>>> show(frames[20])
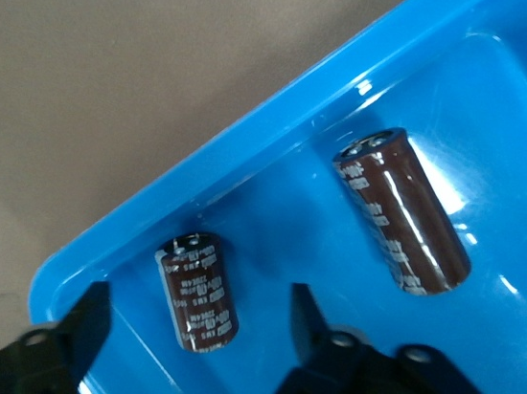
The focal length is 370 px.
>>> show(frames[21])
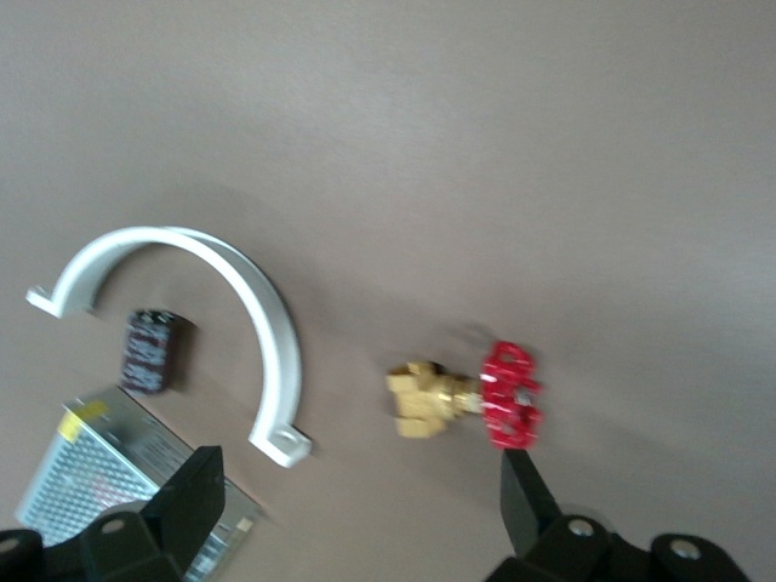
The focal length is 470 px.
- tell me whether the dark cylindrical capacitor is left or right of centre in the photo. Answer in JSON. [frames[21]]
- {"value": "left"}
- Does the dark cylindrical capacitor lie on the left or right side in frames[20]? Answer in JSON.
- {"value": "right"}
